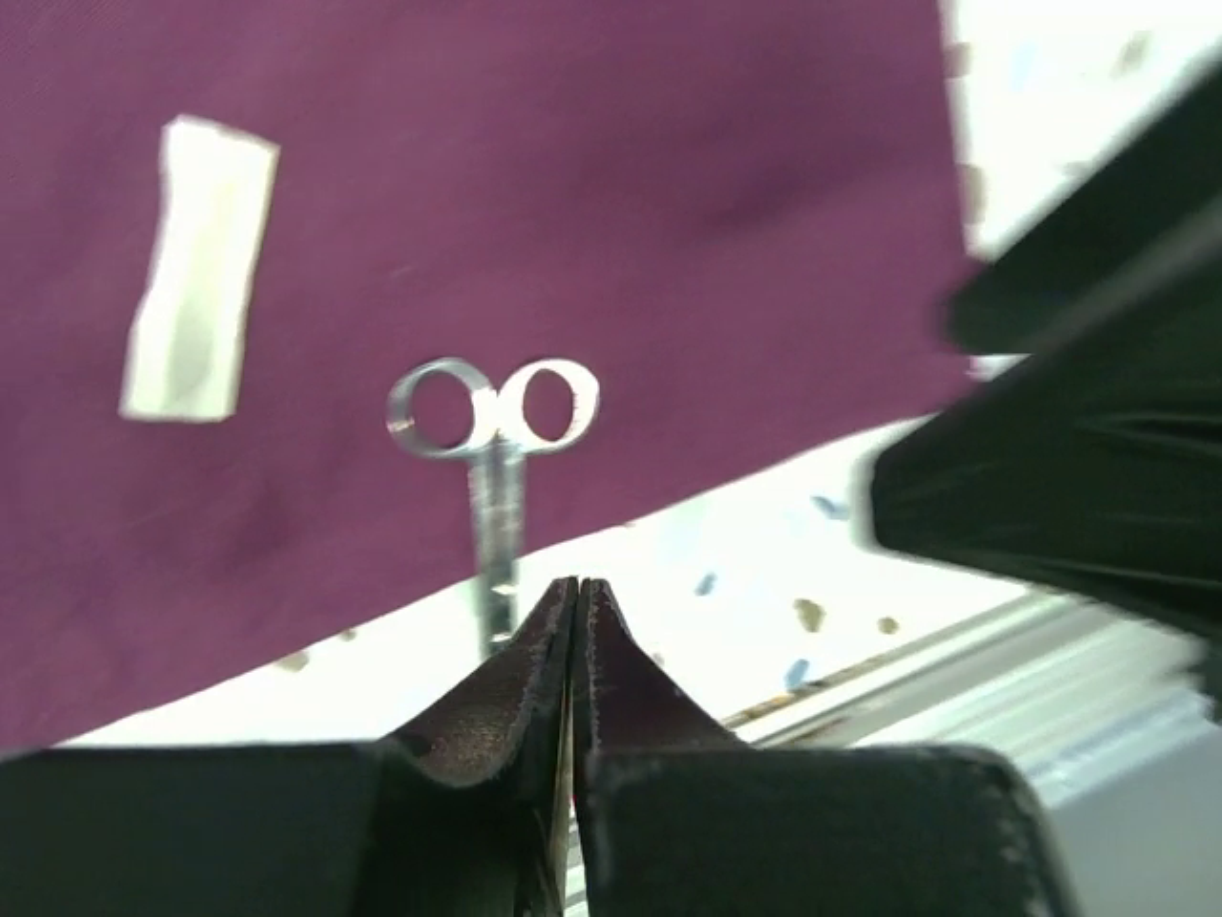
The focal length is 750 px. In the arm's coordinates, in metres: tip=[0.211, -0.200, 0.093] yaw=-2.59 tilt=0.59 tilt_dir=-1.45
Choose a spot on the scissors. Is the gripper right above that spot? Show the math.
Scissors: pixel (499, 444)
Spot straight below the gripper: (518, 463)
Offset right in the image ≈ -0.006 m
Offset up in the image ≈ 0.006 m
Image right, in the arm's axes = (cos(yaw), sin(yaw)) = (cos(-2.59), sin(-2.59)) = (-0.852, -0.524)
Image up, in the arm's axes = (-sin(yaw), cos(yaw)) = (0.524, -0.852)
Move = offset right · image right + offset up · image up = -0.006 · (-0.852, -0.524) + 0.006 · (0.524, -0.852) = (0.008, -0.002) m
New position = tip + move = (0.211, -0.200) + (0.008, -0.002) = (0.219, -0.202) m
Distance to move = √(0.008² + (-0.002)²) = 0.008 m
Lined up (within 0.02 m)? 0.008 < 0.02, so yes
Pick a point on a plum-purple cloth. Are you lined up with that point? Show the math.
Plum-purple cloth: pixel (694, 199)
Spot straight below the gripper: (518, 463)
Offset right in the image ≈ 0.055 m
Offset up in the image ≈ 0.076 m
Image right, in the arm's axes = (cos(yaw), sin(yaw)) = (cos(-2.59), sin(-2.59)) = (-0.852, -0.524)
Image up, in the arm's axes = (-sin(yaw), cos(yaw)) = (0.524, -0.852)
Move = offset right · image right + offset up · image up = 0.055 · (-0.852, -0.524) + 0.076 · (0.524, -0.852) = (-0.007, -0.094) m
New position = tip + move = (0.211, -0.200) + (-0.007, -0.094) = (0.204, -0.294) m
Distance to move = √((-0.007)² + (-0.094)²) = 0.094 m
Lined up (within 0.02 m)? 0.094 ≥ 0.02, so no
